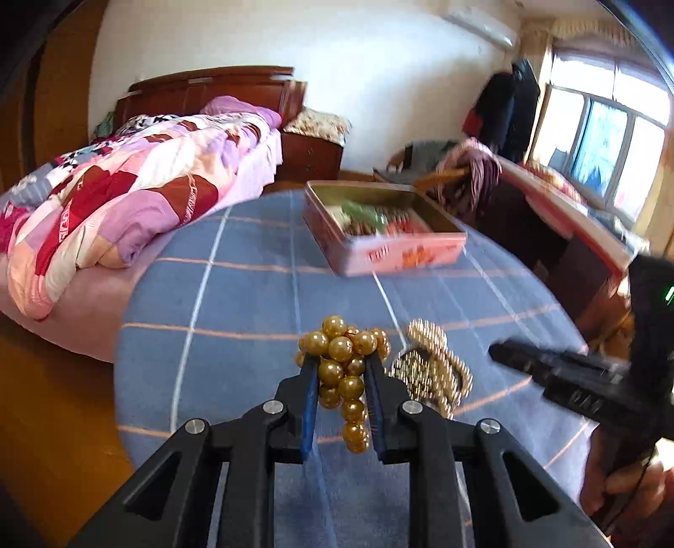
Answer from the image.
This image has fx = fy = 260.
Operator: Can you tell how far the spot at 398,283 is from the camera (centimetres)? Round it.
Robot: Maybe 29 centimetres.
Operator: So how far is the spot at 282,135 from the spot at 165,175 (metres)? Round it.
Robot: Best guess: 1.53 metres.
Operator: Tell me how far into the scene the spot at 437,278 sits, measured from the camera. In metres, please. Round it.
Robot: The depth is 0.32 metres.
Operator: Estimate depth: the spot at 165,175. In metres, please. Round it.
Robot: About 0.60 metres.
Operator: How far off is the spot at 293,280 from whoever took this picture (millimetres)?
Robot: It's roughly 262 millimetres from the lens.
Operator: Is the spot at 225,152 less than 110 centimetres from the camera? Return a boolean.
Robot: true
